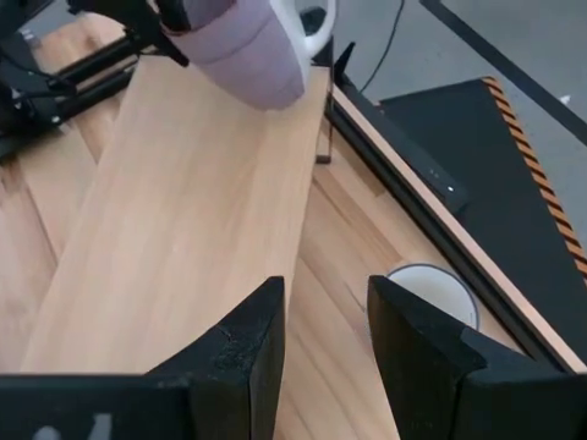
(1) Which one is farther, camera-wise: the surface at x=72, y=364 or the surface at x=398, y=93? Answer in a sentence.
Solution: The surface at x=398, y=93 is further.
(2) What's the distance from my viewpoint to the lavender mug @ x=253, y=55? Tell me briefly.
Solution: Approximately 27 centimetres.
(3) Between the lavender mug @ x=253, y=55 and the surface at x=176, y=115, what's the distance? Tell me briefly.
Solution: Looks like 13 centimetres.
